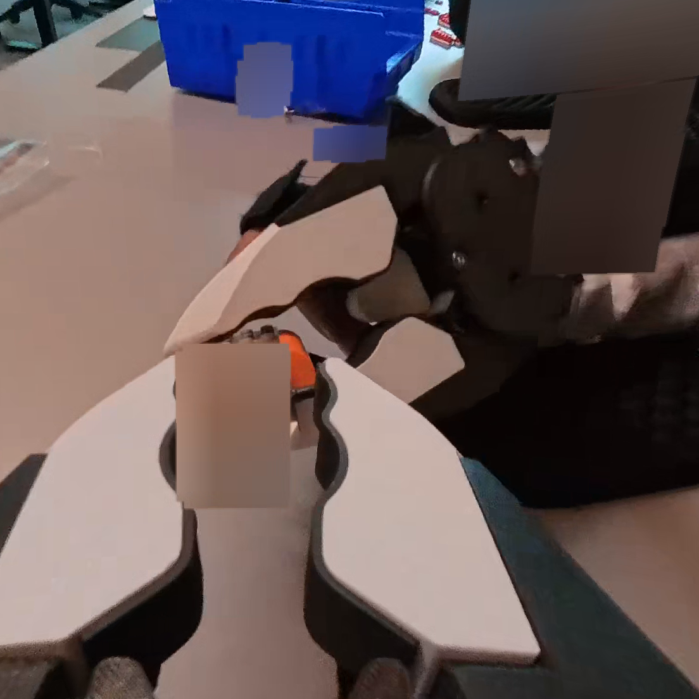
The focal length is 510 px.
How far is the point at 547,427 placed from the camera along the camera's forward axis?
294mm

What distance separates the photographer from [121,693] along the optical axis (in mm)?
49

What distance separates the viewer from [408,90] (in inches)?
29.08

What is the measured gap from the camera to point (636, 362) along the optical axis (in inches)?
13.48

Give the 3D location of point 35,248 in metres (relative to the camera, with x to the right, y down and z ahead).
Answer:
(-0.257, -0.082, 0.382)

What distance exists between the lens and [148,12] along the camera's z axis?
0.93 meters

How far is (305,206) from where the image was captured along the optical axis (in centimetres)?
17.3

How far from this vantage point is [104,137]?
54.6 cm

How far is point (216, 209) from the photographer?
45.7 cm

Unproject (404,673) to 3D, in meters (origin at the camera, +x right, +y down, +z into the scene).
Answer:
(0.006, 0.038, 0.058)

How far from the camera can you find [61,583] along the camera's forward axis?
0.196 ft
